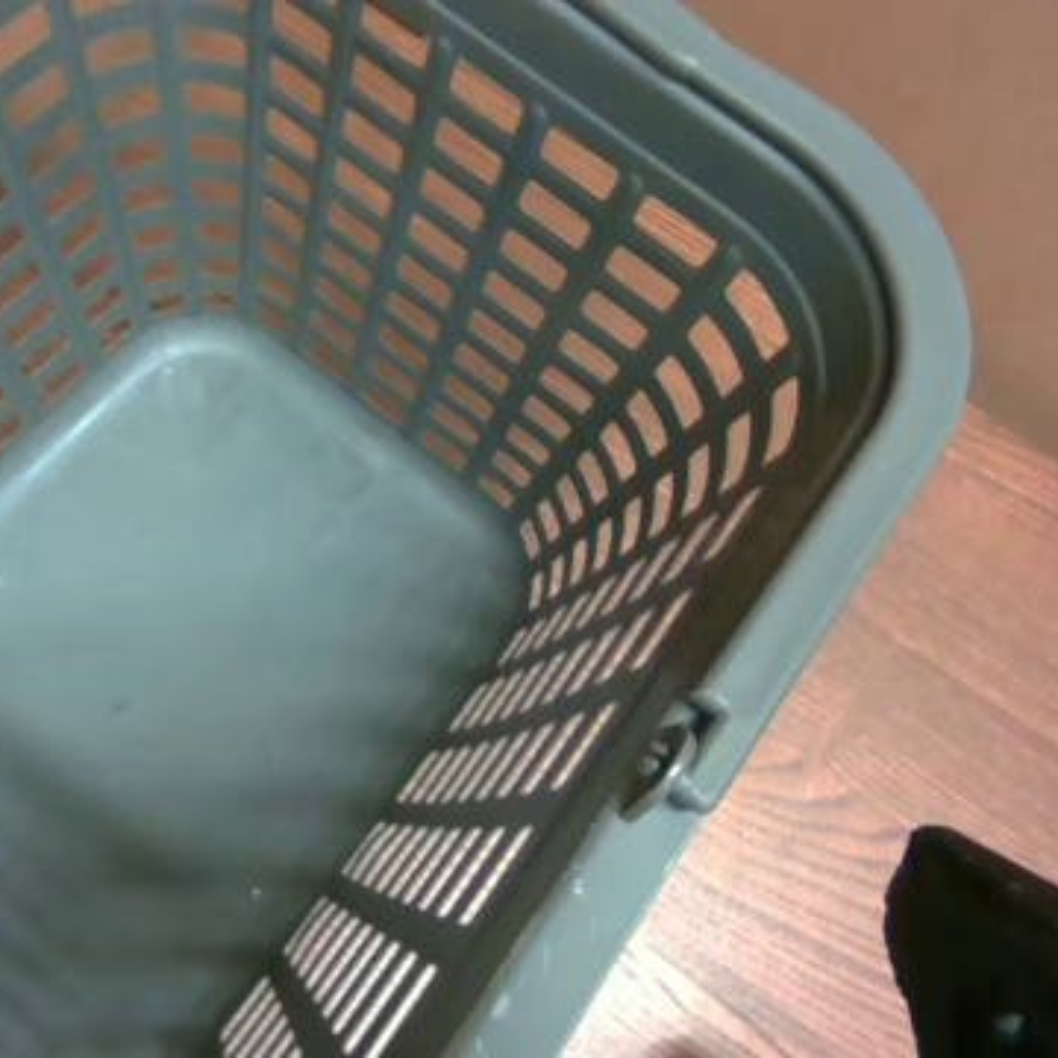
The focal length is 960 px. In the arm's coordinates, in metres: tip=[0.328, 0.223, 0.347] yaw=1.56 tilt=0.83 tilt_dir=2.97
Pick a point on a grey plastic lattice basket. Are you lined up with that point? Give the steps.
Grey plastic lattice basket: pixel (221, 415)
Going straight down, the gripper lands at: (286, 887)
Gap right in the picture ≈ -0.044 m
Gap up in the picture ≈ 0.215 m
Picture right, in the arm's axes = (cos(yaw), sin(yaw)) = (cos(1.56), sin(1.56)) = (0.011, 1.000)
Picture up, in the arm's axes = (-sin(yaw), cos(yaw)) = (-1.000, 0.011)
Move = gap right × picture right + gap up × picture up = -0.044 × (0.011, 1.000) + 0.215 × (-1.000, 0.011) = (-0.215, -0.042) m
Target = tip + move = (0.328, 0.223) + (-0.215, -0.042) = (0.113, 0.181) m
Distance to move = √((-0.215)² + (-0.042)²) = 0.219 m
Lined up (within 0.02 m)? 0.219 ≥ 0.02, so no
